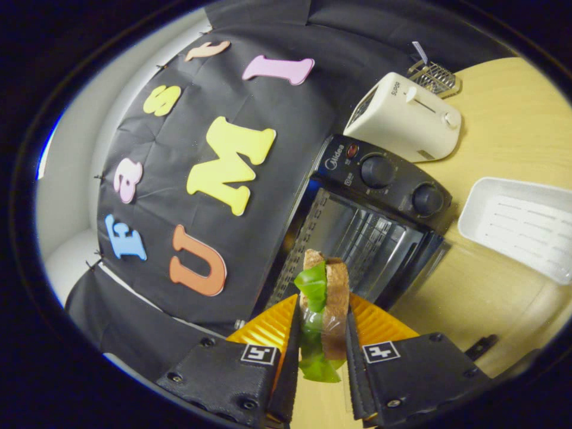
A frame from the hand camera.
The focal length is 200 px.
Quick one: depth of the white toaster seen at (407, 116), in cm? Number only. 19.9
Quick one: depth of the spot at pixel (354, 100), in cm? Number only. 54.2
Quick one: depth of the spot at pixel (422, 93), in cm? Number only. 18.1
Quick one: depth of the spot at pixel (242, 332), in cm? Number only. 8.3
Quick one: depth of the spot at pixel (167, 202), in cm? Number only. 72.6
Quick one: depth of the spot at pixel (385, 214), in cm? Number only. 19.3
